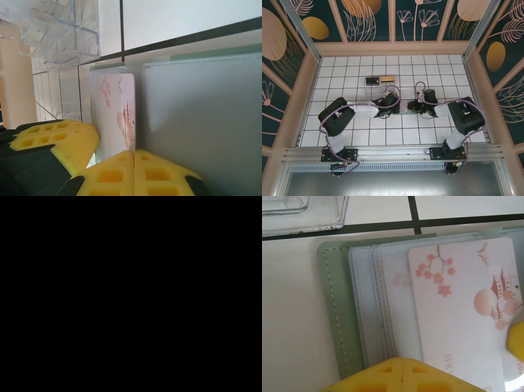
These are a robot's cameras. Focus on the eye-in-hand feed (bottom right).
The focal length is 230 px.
Question: Are you pointing at the pale credit card seen at column 462, row 321 closely enough that the miss is under 0.02m? Format: JSON
Answer: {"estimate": false}

Question: Would you say the grey-green card holder seen at column 334, row 309 is less than 0.09m from the gripper's fingertips? Format: JSON
Answer: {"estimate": true}

Question: how much further does the gripper need to advance to be level with the pale credit card seen at column 462, row 321
Measure in metres. Round it. Format: JSON
Answer: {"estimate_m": 0.02}

